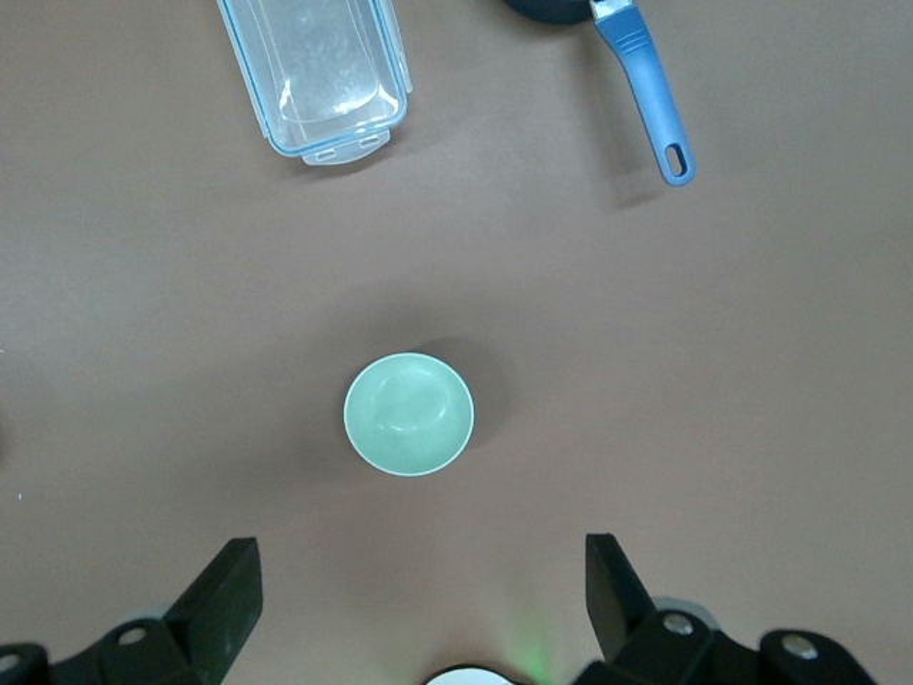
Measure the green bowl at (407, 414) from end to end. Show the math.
Physical span ≈ 13.7 cm
Edge pixels: (344, 414), (472, 414)
Apparent span = 472 - 344 = 128 px
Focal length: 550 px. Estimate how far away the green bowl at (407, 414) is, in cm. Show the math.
Distance from the camera = focal length × physical span / apparent span = 550 × 13.7 / 128 = 58.9 cm
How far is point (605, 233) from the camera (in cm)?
58.7
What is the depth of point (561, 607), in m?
0.680
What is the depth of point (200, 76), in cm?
54.0
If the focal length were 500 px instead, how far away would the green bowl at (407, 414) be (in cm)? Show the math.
Distance from the camera = focal length × physical span / apparent span = 500 × 13.7 / 128 = 53.5 cm
